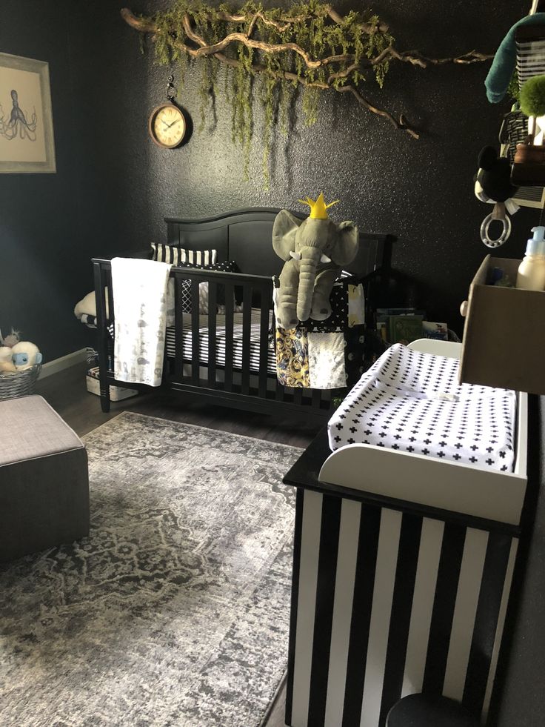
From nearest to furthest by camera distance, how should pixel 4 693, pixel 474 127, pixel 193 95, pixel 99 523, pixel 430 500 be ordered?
pixel 430 500 < pixel 4 693 < pixel 99 523 < pixel 474 127 < pixel 193 95

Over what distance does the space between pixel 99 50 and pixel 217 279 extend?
1934 mm

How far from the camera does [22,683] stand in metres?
1.55

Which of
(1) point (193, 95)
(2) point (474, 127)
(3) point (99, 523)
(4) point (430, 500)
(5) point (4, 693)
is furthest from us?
(1) point (193, 95)

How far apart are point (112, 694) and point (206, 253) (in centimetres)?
270

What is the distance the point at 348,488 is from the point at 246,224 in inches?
108

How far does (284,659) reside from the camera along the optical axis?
1.67 m

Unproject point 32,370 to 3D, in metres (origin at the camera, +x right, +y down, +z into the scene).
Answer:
(-1.33, 0.04, 3.25)

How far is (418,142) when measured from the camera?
317 cm

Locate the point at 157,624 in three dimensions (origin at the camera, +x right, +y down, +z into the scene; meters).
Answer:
(-0.35, 0.79, 1.77)

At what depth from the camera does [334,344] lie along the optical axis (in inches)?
109

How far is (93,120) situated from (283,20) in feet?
4.77

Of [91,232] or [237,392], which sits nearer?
[237,392]

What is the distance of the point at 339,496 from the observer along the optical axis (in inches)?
46.8

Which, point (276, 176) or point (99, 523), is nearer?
point (99, 523)

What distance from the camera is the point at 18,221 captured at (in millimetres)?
3467

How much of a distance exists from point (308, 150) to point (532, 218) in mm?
1301

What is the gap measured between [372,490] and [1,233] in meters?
2.99

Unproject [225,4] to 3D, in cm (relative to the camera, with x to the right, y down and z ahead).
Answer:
(-26, -202, 329)

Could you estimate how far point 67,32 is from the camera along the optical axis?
360cm

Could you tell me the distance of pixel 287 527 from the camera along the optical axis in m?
2.27

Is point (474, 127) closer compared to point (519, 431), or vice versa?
point (519, 431)

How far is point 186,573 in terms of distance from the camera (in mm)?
1998
